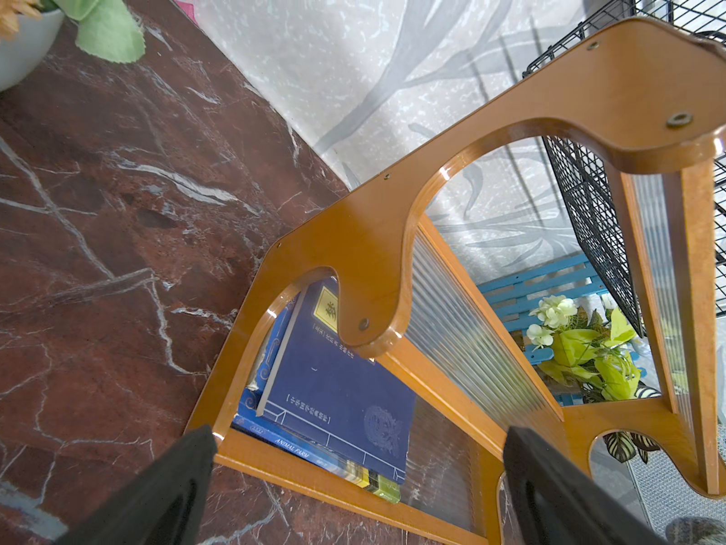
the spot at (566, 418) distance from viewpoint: 0.491 m
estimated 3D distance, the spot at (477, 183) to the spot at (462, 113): 0.126 m
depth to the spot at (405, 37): 0.371 m
